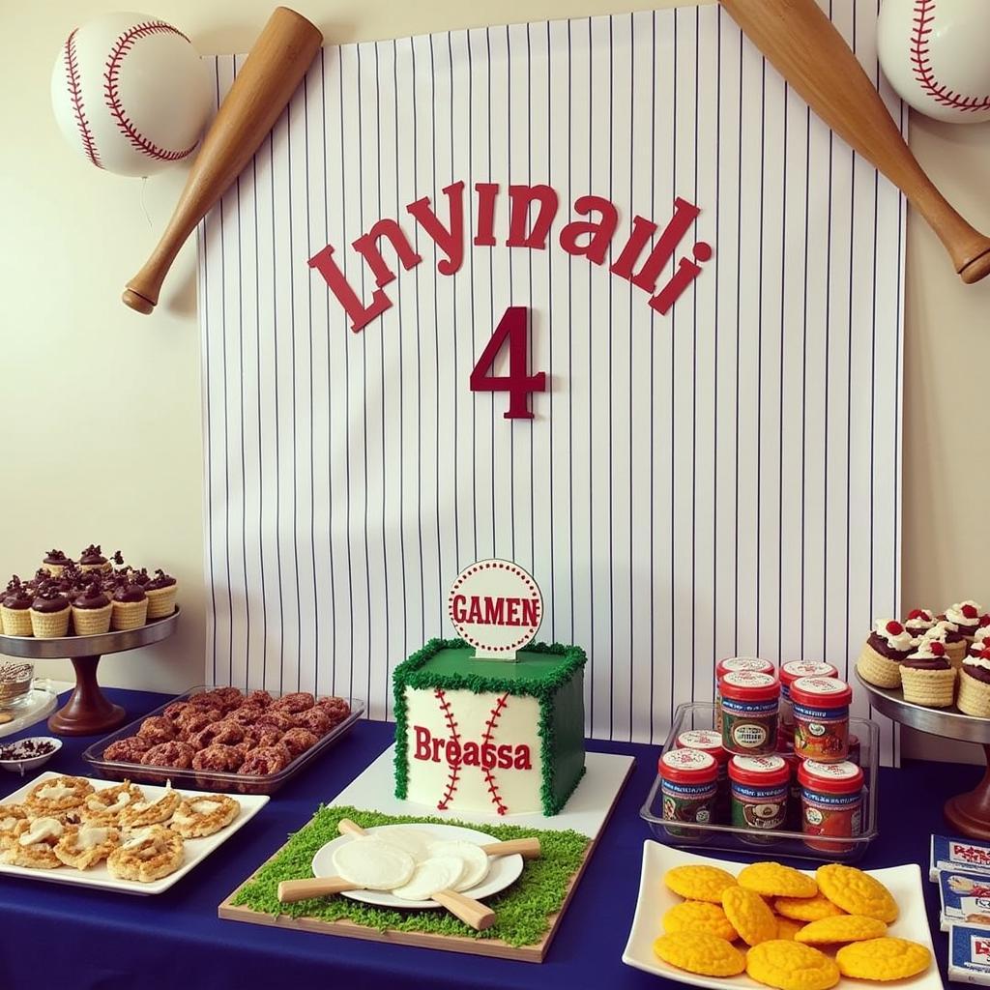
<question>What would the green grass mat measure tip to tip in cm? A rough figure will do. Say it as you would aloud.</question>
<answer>Thirty-one centimetres.</answer>
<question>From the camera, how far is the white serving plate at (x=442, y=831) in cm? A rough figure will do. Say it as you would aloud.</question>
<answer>One hundred seventy centimetres.</answer>
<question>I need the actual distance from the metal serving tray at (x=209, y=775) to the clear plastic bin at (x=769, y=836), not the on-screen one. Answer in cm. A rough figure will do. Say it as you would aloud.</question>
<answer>Sixty-one centimetres.</answer>
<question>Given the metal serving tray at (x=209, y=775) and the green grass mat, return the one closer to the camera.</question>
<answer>The green grass mat.</answer>
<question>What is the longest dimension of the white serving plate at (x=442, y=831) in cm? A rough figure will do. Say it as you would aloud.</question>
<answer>Twenty centimetres.</answer>
